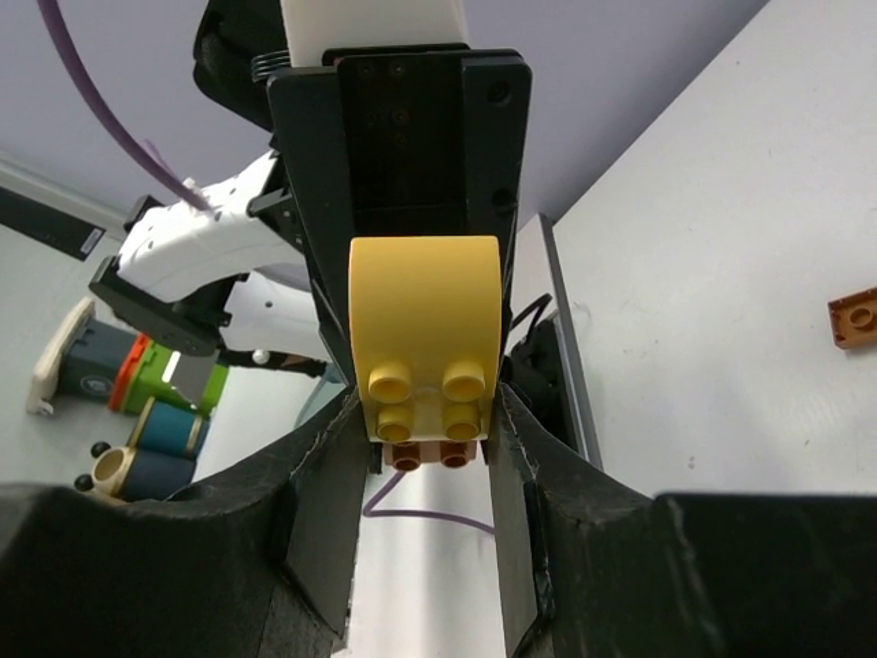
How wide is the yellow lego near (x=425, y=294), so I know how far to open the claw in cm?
around 3.2 cm
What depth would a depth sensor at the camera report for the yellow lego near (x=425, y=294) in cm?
around 11.4 cm
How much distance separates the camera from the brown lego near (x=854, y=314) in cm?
around 33.0 cm
